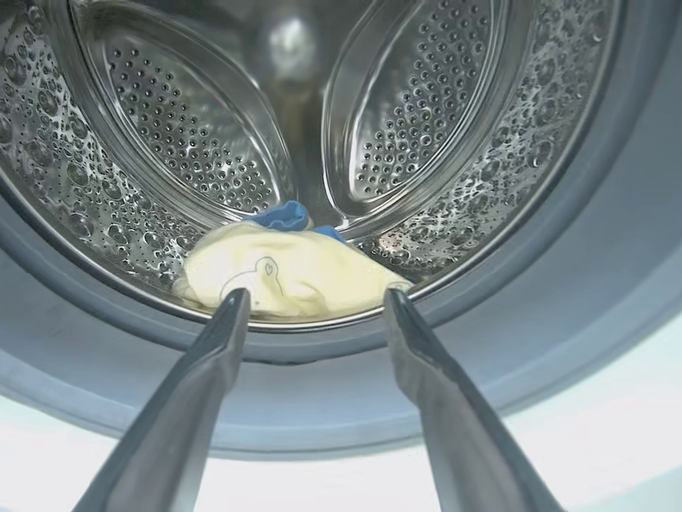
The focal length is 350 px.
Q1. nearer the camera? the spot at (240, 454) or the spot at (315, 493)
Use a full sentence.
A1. Of the spot at (240, 454) and the spot at (315, 493), nearest the camera position is the spot at (240, 454).

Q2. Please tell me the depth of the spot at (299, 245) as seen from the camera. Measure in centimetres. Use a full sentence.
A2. The camera is separated from the spot at (299, 245) by 25.6 cm.

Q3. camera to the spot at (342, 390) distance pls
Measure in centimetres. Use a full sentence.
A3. From the lens, the spot at (342, 390) is about 19.5 cm away.

